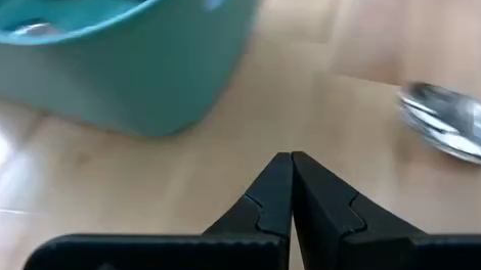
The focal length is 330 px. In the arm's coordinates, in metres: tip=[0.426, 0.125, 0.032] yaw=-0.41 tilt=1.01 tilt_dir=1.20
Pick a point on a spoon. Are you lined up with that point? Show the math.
Spoon: pixel (455, 122)
Where the gripper would land if lowered vertically: (293, 212)
Error right in the image ≈ 0.073 m
Error up in the image ≈ 0.034 m
Image right, in the arm's axes = (cos(yaw), sin(yaw)) = (cos(-0.41), sin(-0.41)) = (0.917, -0.399)
Image up, in the arm's axes = (-sin(yaw), cos(yaw)) = (0.399, 0.917)
Move = error right * image right + error up * image up = 0.073 * (0.917, -0.399) + 0.034 * (0.399, 0.917) = (0.081, 0.002) m
Target = tip + move = (0.426, 0.125) + (0.081, 0.002) = (0.507, 0.127) m
Length of the move = sqrt(0.081^2 + 0.002^2) = 0.081 m
Lined up (within 0.02 m)? 0.081 >= 0.02, so no
